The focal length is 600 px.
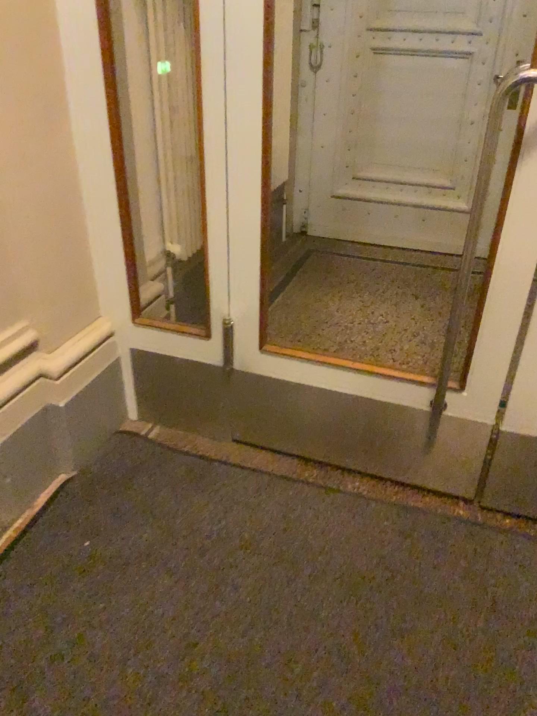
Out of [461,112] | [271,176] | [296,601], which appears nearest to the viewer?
[296,601]

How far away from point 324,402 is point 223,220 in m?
0.64

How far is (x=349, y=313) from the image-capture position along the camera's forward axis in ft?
10.2

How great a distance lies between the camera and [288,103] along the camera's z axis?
3.68 m

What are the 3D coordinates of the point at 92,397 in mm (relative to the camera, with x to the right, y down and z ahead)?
(-592, 159, 2012)

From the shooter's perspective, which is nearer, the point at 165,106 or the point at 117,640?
the point at 117,640

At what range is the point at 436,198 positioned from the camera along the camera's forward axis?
368cm

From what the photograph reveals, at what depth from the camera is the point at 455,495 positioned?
188cm

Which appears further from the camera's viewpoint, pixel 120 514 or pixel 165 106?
pixel 165 106

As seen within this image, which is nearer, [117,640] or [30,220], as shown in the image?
[117,640]

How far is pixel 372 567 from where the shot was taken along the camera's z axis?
1.69 m

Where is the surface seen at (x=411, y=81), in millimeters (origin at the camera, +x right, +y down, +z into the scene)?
(832, -1557, 3443)

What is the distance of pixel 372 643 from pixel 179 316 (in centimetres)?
174

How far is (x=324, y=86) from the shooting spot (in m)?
3.61

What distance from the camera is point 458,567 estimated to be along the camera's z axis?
1.70 m

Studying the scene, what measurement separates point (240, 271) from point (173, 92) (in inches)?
37.2

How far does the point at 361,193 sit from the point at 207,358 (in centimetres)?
231

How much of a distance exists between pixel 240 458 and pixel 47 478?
0.63m

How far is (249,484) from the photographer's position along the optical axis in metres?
1.96

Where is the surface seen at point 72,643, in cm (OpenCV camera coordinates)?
(-48, 72, 146)

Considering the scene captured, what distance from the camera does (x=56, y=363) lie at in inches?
72.1

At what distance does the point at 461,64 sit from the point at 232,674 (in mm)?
3225

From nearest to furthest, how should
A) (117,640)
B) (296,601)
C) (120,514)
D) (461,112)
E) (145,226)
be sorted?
1. (117,640)
2. (296,601)
3. (120,514)
4. (145,226)
5. (461,112)
